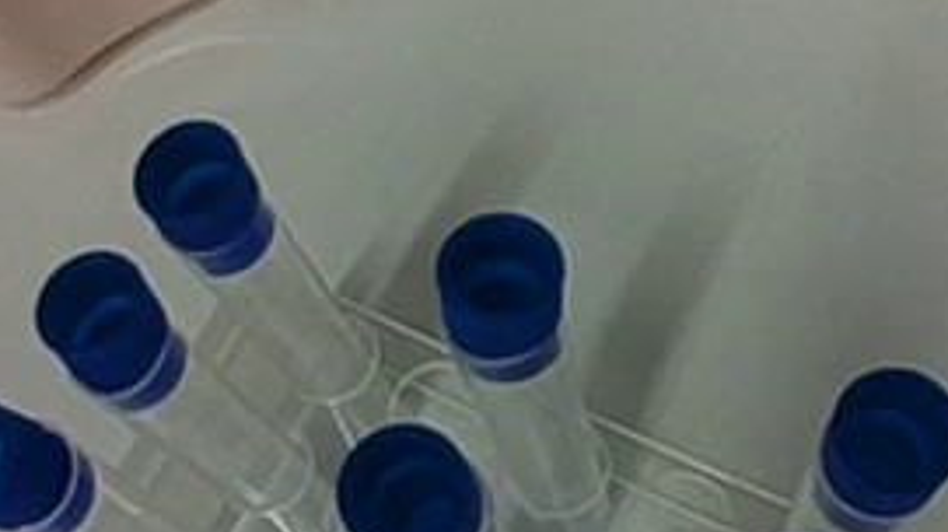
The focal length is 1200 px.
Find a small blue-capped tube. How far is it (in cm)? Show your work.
Location: (890, 456)
Edges: (822, 436), (937, 496)
Size in pixels = √((937 − 822)² + (496 − 436)²) = 130 px
Physical size ≈ 1.2 cm
Depth = focal length × physical size / size in pixels = 1200 × 1.2 / 130 = 11.1 cm
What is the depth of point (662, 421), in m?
0.201
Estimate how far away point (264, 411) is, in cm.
20.4
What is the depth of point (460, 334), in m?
0.119
